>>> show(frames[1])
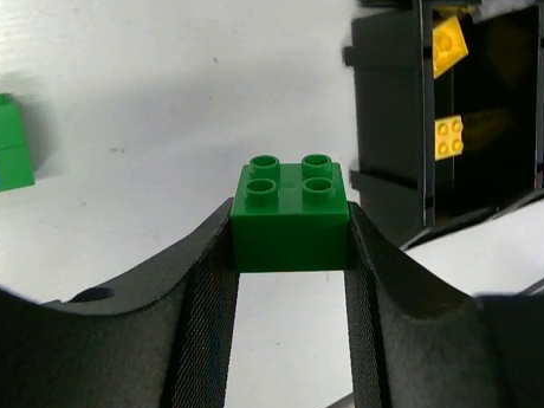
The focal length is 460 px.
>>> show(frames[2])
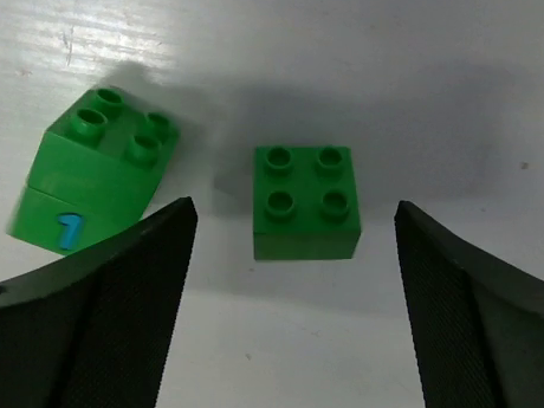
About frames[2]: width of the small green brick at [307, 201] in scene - 1.2 in
